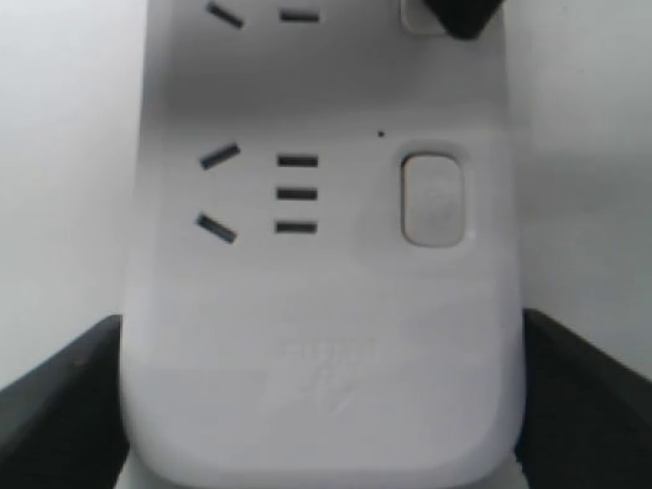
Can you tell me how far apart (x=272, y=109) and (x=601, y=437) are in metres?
0.075

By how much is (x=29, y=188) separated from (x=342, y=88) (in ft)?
0.244

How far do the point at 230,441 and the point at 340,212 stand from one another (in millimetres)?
43

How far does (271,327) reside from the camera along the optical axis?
104 mm

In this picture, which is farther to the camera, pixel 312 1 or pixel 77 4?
pixel 77 4

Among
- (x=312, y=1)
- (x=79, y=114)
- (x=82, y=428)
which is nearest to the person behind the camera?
(x=82, y=428)

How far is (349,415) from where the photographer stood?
4.05 inches

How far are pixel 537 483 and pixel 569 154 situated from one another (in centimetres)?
7.6

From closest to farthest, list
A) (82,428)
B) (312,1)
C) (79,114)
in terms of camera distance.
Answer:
(82,428), (312,1), (79,114)

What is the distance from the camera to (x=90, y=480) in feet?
0.325

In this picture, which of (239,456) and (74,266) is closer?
(239,456)

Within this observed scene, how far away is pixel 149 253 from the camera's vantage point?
10.6 centimetres

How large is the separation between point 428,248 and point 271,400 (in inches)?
1.49

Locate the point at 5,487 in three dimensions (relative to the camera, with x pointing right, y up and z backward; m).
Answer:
(-0.039, -0.029, -0.075)

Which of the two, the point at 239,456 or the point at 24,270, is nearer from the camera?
the point at 239,456

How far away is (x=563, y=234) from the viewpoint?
142 mm

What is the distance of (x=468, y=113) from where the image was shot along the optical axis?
115 mm

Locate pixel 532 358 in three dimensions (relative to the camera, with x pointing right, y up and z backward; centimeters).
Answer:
(3.6, -2.0, -10.9)

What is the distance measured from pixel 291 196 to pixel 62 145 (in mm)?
62

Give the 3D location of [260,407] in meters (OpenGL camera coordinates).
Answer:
(-0.011, -0.027, -0.102)

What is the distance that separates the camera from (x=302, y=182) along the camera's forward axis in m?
0.110

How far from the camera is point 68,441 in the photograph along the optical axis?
9.0 cm

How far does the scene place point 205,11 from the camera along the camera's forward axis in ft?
0.375
